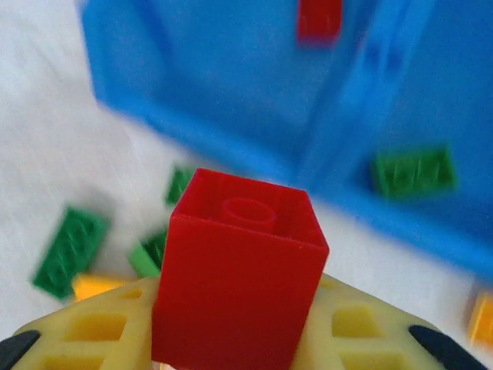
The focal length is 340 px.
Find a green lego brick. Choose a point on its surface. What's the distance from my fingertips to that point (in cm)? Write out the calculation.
Where the fingertips would meet: pixel (220, 292), depth ≈ 9.3 cm
Green lego brick: pixel (81, 231), depth ≈ 25.1 cm
Forward = object depth - fingertip depth = 25.1 - 9.3 = 15.8 cm
Right of the fingertips ≈ -10.2 cm
Down from the fingertips ≈ 1.4 cm
Total distance = sqrt(forward^2 + right^2 + down^2) = sqrt(15.8^2 + (-10.2)^2 + 1.4^2) = 18.9 cm
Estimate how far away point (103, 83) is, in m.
0.21
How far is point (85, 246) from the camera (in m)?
0.25
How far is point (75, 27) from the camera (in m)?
0.30
